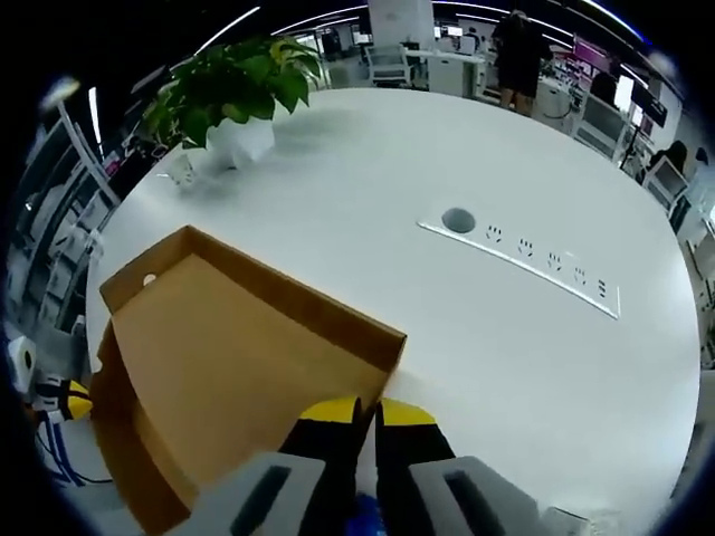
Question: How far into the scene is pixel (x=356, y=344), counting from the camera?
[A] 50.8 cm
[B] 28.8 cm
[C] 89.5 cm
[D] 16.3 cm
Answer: D

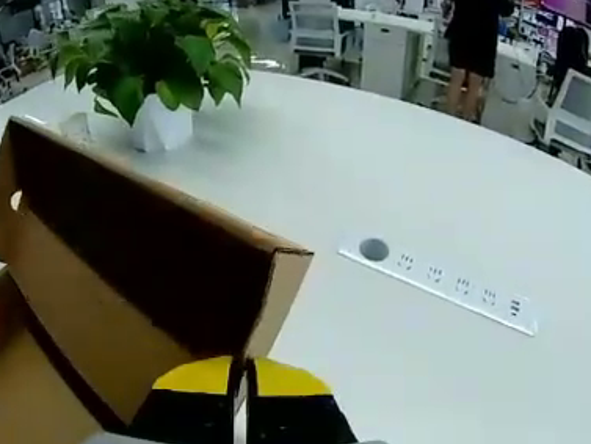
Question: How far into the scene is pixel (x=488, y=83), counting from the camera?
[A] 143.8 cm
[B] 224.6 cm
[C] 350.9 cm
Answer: B

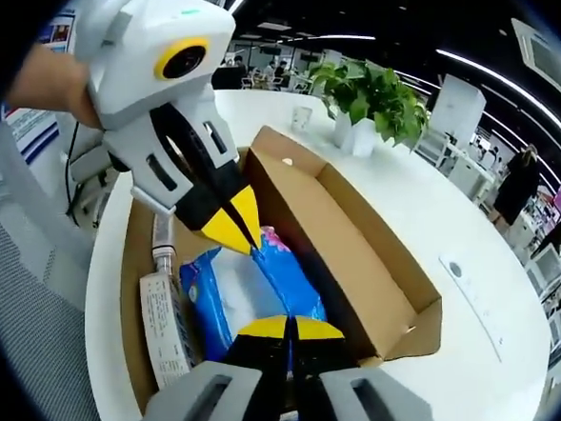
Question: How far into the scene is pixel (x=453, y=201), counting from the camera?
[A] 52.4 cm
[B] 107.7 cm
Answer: A

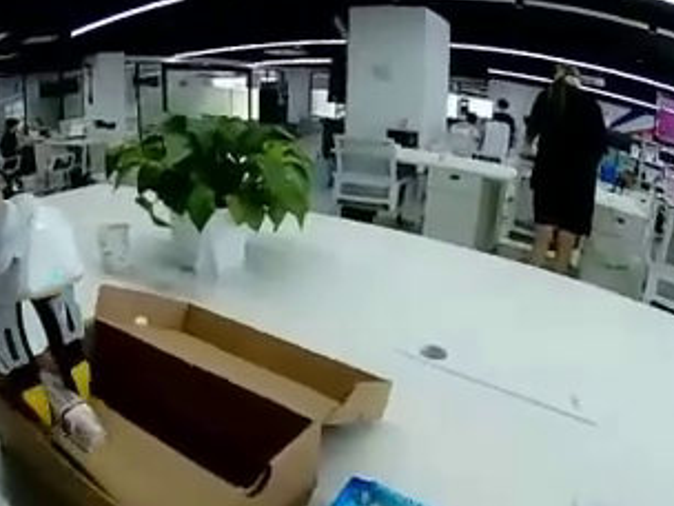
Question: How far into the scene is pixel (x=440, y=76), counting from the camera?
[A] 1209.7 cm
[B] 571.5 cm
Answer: B

